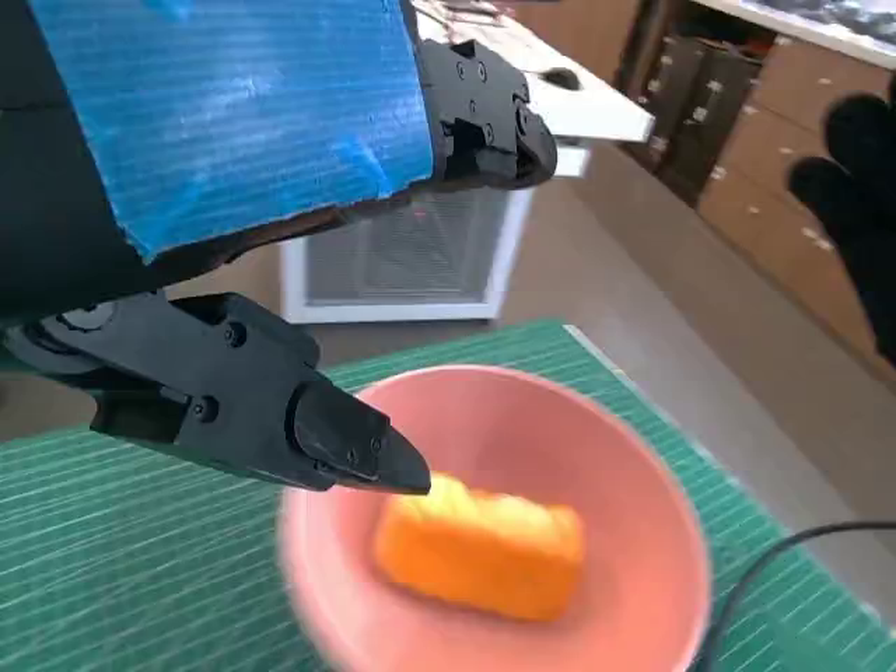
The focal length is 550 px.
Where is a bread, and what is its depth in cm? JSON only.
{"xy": [483, 546], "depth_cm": 26.3}
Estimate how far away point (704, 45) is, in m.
2.677
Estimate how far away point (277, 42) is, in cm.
6.0
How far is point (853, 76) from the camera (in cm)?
199.8
